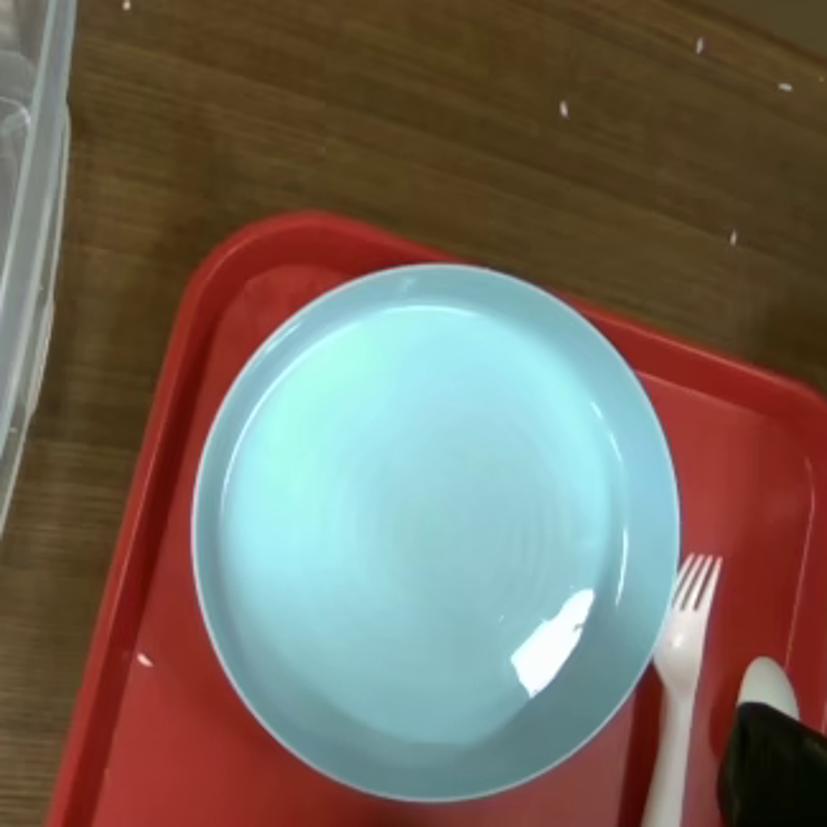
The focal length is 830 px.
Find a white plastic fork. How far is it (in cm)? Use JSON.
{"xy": [678, 652], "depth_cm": 32.7}
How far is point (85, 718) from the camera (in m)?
0.255
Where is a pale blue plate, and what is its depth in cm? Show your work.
Pixel: (436, 528)
Opposite edges: (436, 265), (436, 800)
Span in the image = 800 - 265 = 535 px
Actual span ≈ 18.6 cm
Depth = focal length × actual span / span in the image = 830 × 18.6 / 535 = 28.9 cm
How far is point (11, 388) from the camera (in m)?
0.264
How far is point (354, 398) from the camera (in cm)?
29.5
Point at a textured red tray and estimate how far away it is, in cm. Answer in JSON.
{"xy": [199, 823], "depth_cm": 27.6}
